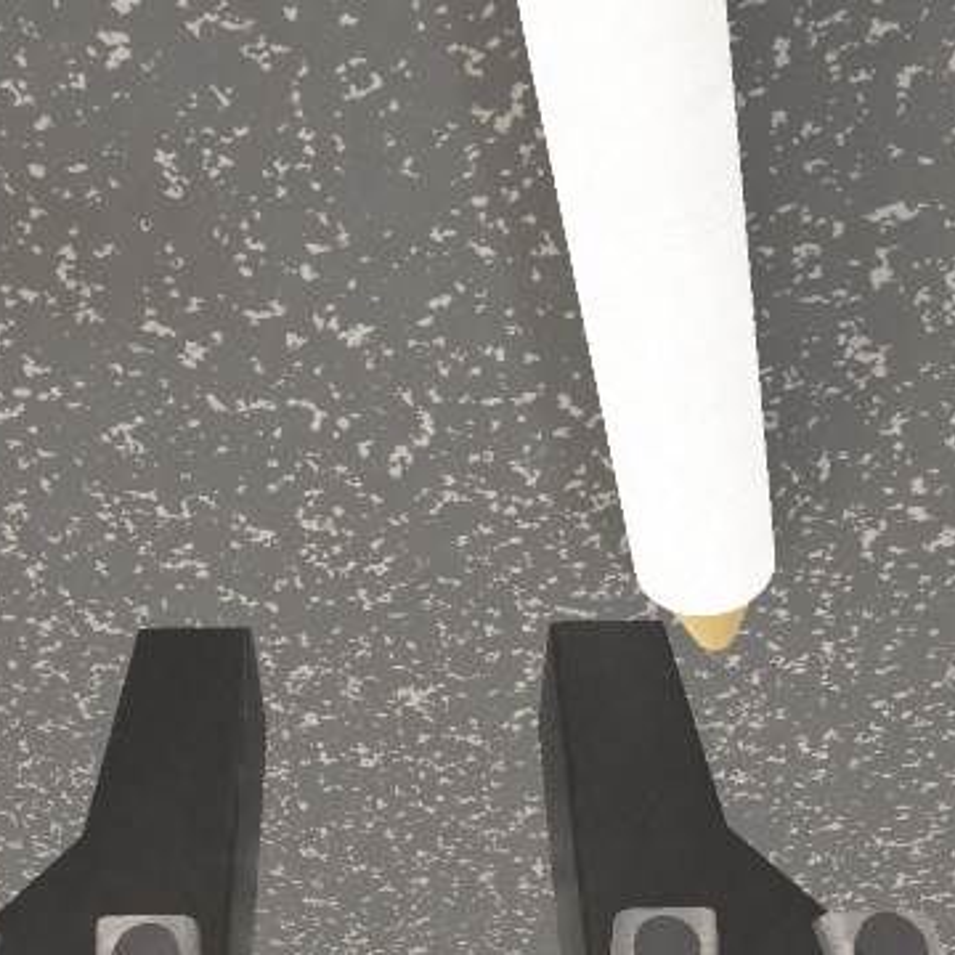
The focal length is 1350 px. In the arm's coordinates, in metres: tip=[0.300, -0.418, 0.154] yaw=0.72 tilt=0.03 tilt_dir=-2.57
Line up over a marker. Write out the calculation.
Marker: pixel (664, 287)
Where the gripper would land: (408, 277)
Error right in the image ≈ 0.026 m
Error up in the image ≈ 0.013 m
Image right, in the arm's axes = (cos(yaw), sin(yaw)) = (cos(0.72), sin(0.72)) = (0.752, 0.659)
Image up, in the arm's axes = (-sin(yaw), cos(yaw)) = (-0.659, 0.752)
Move = error right × image right + error up × image up = 0.026 × (0.752, 0.659) + 0.013 × (-0.659, 0.752) = (0.011, 0.027) m
Target = tip + move = (0.300, -0.418) + (0.011, 0.027) = (0.311, -0.391) m
Length of the move = √(0.011² + 0.027²) = 0.029 m
Lined up before the move (within 0.02 m)? 0.029 ≥ 0.02, so no
